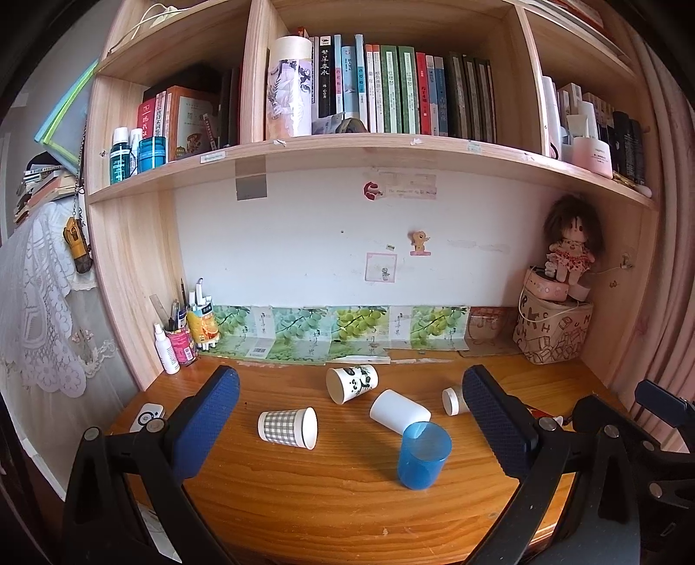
[request] Which fits the blank to make this false, closer to or farther from: 'the translucent blue plastic cup located at [425, 446] is ___ the camera than the printed cup located at [346, 383]'?
[reply] farther from
[request] If I tell someone to run a cable straight from the camera to one object, which needs more cable, the translucent blue plastic cup located at [425, 446] or the printed cup located at [346, 383]?
[reply] the printed cup
